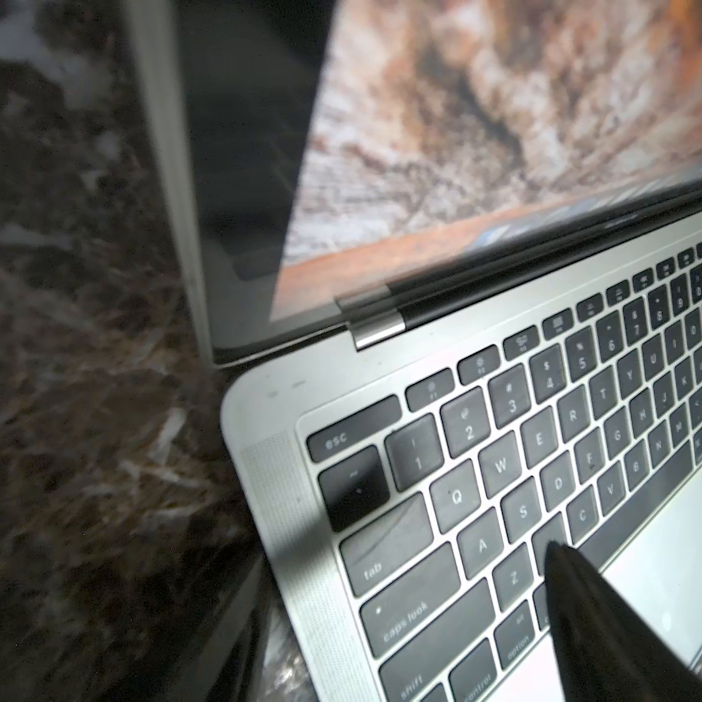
### how far is the keyboard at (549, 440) off the gripper centerline, left or right, in centimeters? Return JSON. Count left as positive.
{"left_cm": -5.0}

### Estimate the sideways and vertical offset of the laptop from the gripper's line of sight. In centimeters, please. Return JSON. Count left and up as positive.
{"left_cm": -2.2, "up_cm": 4.8}

### How far forward is the keyboard, measured from the fingertips along where the gripper points, in centimeters? Return JSON.
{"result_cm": 4.8}

### how far ahead of the gripper tips is the laptop along its axis
In centimeters, please. Return JSON.
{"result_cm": 5.8}

